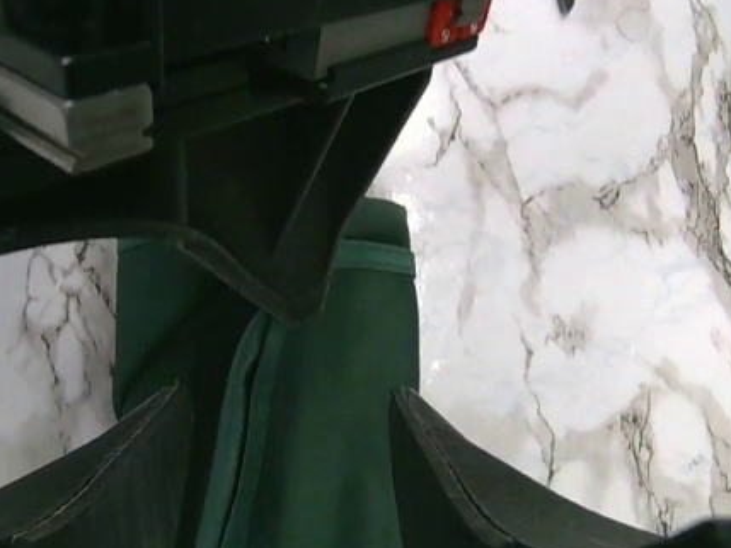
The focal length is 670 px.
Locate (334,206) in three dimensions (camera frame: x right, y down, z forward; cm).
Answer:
(-0.8, -1.6, 16.1)

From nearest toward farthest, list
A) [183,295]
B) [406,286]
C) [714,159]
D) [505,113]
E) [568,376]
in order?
[183,295]
[406,286]
[568,376]
[505,113]
[714,159]

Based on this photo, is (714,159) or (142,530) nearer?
(142,530)

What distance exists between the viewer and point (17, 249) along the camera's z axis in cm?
7.7

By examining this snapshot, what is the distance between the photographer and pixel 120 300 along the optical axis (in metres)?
0.20

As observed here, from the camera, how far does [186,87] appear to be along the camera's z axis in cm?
8.6

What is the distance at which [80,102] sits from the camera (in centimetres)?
5.5

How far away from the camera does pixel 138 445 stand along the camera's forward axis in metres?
0.10

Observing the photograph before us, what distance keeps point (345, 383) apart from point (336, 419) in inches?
0.45

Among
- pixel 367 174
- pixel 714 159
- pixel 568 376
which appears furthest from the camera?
pixel 714 159

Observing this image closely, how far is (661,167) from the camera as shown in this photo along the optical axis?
0.941 ft

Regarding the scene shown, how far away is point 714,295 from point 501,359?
100 millimetres

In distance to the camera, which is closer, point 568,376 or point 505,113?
point 568,376

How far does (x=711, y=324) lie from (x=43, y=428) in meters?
0.25

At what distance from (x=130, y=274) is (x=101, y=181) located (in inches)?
4.73

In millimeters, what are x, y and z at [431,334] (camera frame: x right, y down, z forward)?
(24, 22, 242)

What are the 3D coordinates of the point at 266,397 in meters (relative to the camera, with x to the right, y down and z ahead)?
(-0.029, 0.036, 0.192)

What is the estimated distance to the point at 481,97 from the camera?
0.890 ft

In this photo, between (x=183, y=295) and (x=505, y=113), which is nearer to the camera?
(x=183, y=295)

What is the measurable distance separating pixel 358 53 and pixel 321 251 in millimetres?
73

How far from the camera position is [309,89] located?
99 millimetres

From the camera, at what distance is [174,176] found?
0.324 ft

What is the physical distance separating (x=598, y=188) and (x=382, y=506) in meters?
0.15
